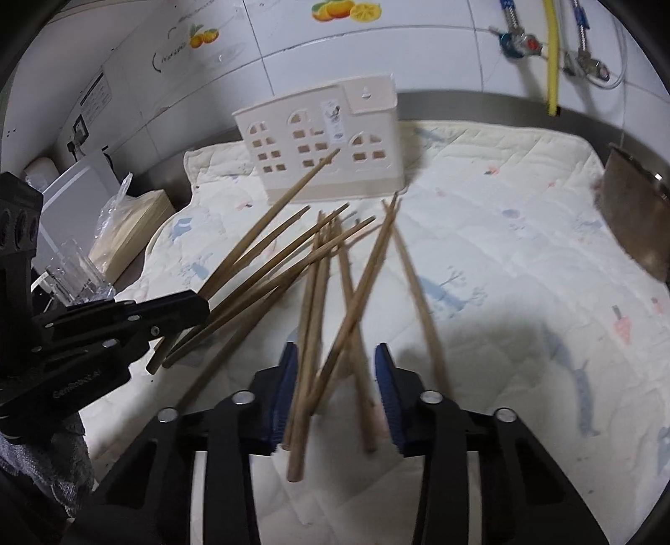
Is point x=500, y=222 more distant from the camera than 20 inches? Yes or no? No.
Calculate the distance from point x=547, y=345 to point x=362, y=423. Around 5.2 inches.
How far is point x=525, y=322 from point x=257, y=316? Around 8.1 inches.
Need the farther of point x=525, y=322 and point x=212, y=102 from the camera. Point x=212, y=102.
